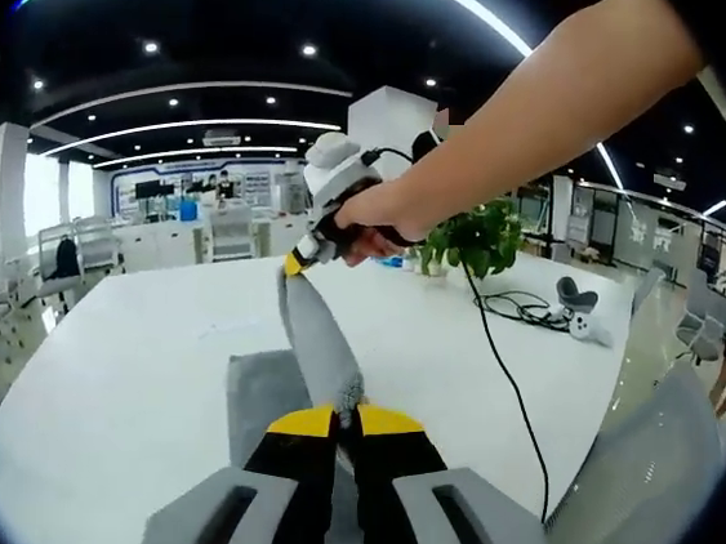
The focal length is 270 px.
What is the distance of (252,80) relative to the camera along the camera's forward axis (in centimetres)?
303.0

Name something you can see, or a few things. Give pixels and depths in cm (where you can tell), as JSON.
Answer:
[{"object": "white table", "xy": [120, 393]}, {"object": "black cable", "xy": [508, 374]}, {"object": "grey towel", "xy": [317, 335]}, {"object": "potted plant", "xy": [475, 239], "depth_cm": 75.4}]

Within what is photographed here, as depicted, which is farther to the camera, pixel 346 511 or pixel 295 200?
pixel 295 200

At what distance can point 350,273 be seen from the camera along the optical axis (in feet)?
3.102

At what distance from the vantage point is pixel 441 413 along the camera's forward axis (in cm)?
32.3

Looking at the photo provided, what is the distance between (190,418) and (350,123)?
4405mm

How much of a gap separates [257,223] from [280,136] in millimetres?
4229

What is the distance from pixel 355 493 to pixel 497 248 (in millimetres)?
710

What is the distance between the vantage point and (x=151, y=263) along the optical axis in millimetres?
2078

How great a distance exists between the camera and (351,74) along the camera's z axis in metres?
3.128

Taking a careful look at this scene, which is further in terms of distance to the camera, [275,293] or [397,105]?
[397,105]

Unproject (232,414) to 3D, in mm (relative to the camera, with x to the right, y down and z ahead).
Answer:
(-166, 181, 287)

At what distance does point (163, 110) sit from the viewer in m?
3.276

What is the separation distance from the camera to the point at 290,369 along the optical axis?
402 mm

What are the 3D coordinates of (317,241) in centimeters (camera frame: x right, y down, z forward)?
(-5.3, -3.6, 31.8)

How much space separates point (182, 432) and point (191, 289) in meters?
0.576

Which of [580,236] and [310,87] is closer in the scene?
[310,87]

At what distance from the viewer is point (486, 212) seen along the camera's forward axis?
74.9cm
